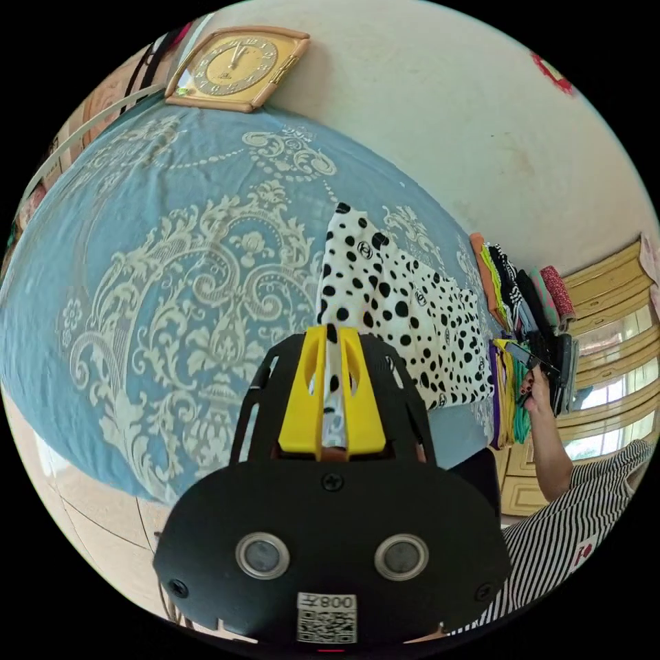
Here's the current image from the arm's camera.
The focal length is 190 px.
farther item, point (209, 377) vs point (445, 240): point (445, 240)
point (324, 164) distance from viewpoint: 0.399 m
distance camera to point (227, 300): 0.224 m
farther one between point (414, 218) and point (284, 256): point (414, 218)
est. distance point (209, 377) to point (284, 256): 0.205 m
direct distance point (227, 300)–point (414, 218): 0.632 m
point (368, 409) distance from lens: 0.074 m
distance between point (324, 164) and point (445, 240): 0.548 m
